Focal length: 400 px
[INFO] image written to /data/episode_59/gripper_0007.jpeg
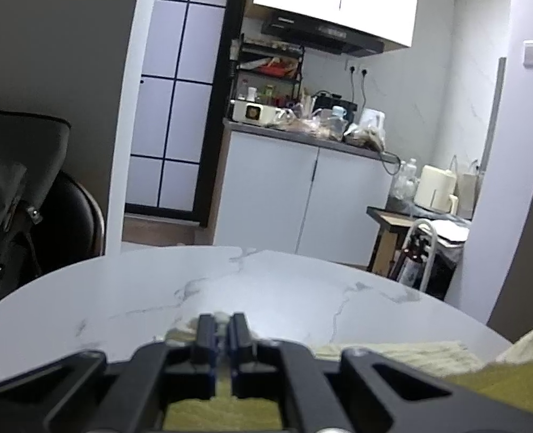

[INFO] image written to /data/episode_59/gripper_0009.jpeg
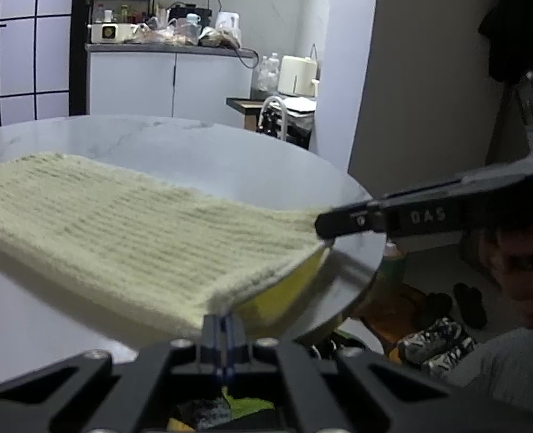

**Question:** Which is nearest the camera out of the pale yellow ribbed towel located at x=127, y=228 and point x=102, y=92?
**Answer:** pale yellow ribbed towel located at x=127, y=228

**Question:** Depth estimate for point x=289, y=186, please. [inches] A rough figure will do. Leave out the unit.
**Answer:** 16

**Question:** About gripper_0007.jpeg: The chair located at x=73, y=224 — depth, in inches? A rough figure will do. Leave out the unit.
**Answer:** 26

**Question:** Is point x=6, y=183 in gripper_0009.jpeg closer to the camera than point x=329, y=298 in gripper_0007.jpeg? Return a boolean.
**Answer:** True

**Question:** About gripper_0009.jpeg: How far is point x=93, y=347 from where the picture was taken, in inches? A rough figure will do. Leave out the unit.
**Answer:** 7

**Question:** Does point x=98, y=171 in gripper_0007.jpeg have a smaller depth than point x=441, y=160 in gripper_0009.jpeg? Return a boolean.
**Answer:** True

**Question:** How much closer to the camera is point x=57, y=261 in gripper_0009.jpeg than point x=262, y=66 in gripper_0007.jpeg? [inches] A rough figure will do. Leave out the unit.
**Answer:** 84

